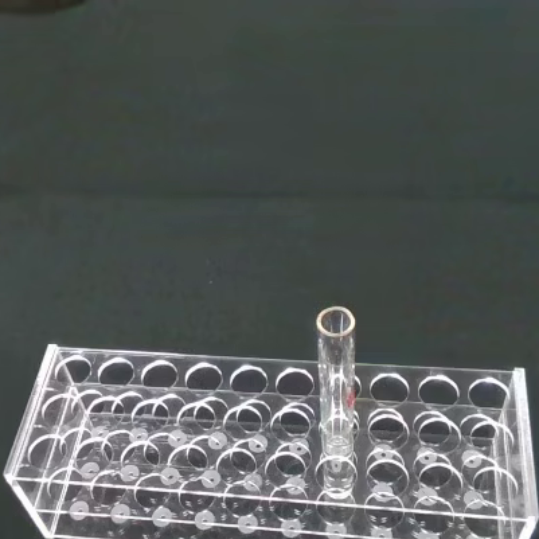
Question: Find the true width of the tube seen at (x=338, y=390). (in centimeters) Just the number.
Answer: 1.6

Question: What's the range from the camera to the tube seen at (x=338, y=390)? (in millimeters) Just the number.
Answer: 374

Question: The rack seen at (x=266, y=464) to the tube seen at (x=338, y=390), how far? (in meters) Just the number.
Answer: 0.090

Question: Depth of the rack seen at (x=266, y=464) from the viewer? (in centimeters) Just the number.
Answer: 44.5

